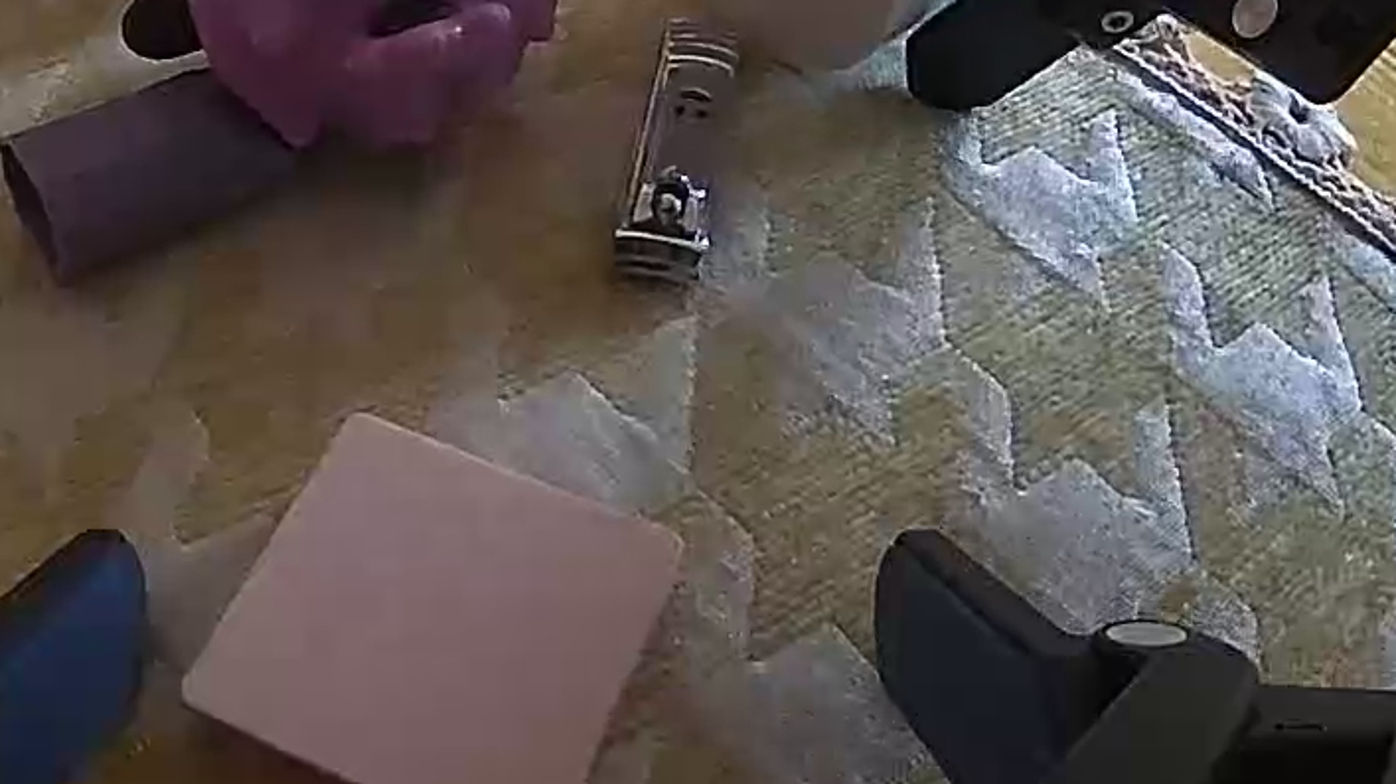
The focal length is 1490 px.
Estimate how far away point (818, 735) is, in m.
0.153
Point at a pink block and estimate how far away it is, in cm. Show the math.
Location: (435, 628)
Edges: (265, 550), (615, 702)
Size in pixels = √((615 - 265)² + (702 - 550)²) = 382 px
Physical size ≈ 4.0 cm
Depth = focal length · physical size / size in pixels = 1490 · 4.0 / 382 = 15.6 cm
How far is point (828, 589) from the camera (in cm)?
16.6
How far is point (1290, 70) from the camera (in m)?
0.176
